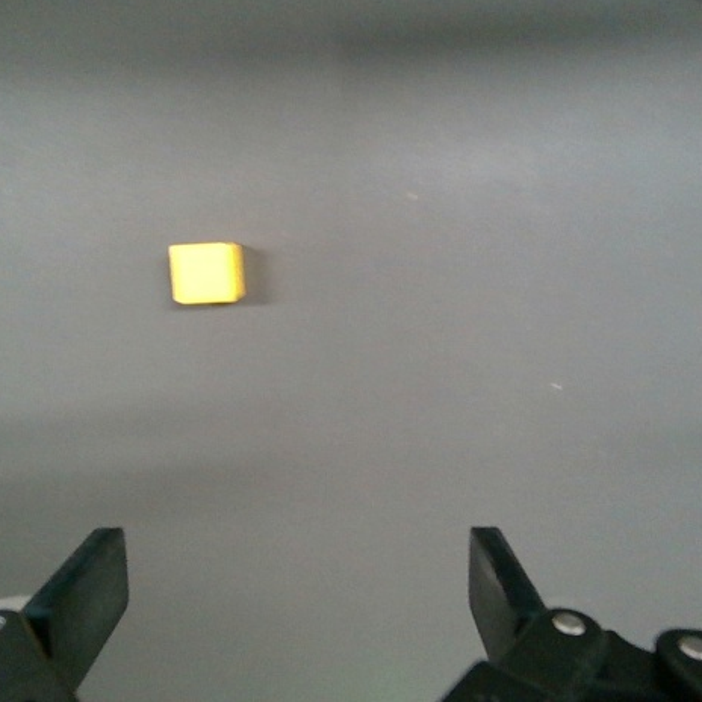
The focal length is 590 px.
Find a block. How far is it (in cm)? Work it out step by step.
Pixel: (205, 270)
Opposite edges: (205, 244), (208, 303)
Apparent span = √((208 − 205)² + (303 − 244)²) = 59 px
Actual span ≈ 5.1 cm
Distance from the camera = focal length × actual span ÷ apparent span = 590 × 5.1 ÷ 59 = 51.0 cm
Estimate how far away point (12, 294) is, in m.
0.561
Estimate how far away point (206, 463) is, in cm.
59.2
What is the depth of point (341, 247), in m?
0.552
